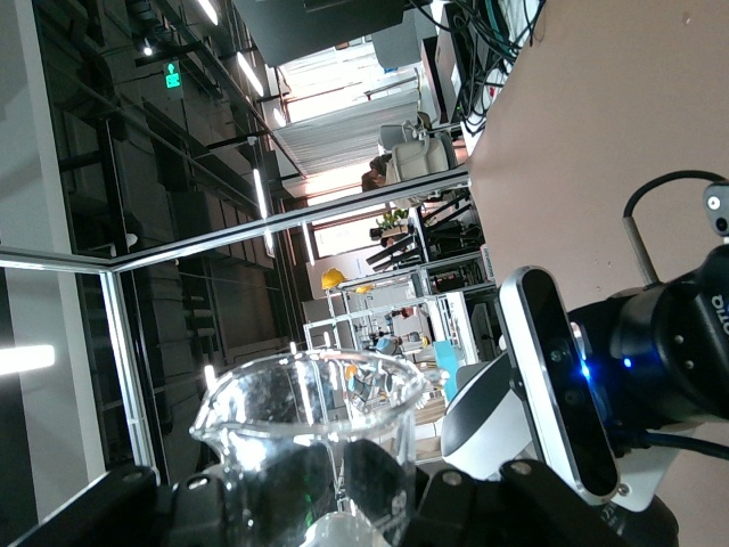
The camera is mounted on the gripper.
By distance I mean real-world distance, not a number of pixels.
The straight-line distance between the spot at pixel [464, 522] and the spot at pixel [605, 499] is 10.6 cm.
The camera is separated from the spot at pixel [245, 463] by 9.7 cm.
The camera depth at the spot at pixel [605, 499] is 16.7 cm.
